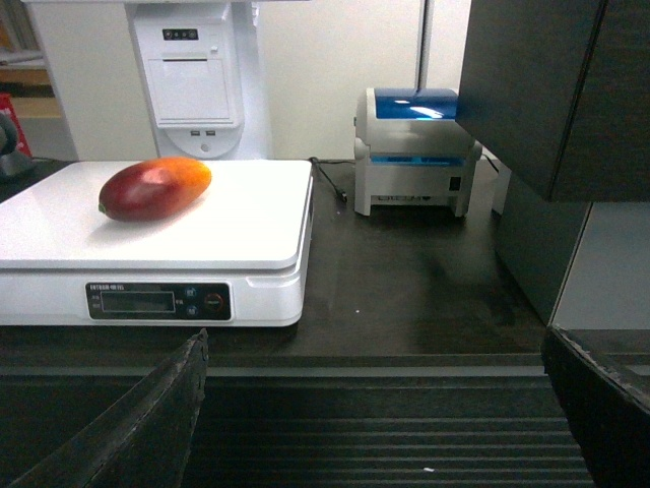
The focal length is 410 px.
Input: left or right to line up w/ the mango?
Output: With respect to the fingers, the mango is located on the left.
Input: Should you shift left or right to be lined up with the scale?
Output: In this image, the scale sits on the gripper's left.
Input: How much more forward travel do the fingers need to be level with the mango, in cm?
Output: The axial distance from the jaws to the mango is 29.6 centimeters.
